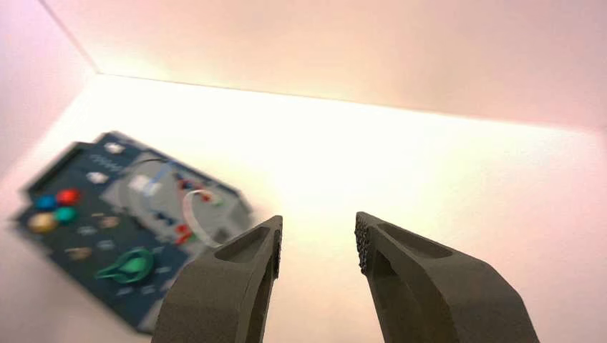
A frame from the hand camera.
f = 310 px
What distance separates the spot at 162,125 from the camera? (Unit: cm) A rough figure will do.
About 66 cm
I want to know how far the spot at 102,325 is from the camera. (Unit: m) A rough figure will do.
About 0.45 m
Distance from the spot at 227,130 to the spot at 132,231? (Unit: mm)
About 271 mm
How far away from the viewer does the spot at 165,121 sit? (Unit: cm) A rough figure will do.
About 67 cm
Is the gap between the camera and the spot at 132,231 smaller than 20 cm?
No
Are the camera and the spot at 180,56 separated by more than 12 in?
Yes
